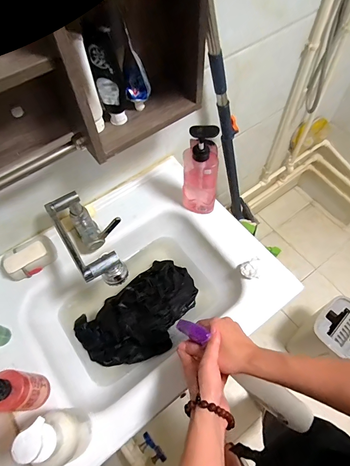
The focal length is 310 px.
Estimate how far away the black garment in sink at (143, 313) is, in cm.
72.0
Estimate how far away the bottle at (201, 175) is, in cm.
67.3
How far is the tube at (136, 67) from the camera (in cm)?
50.8
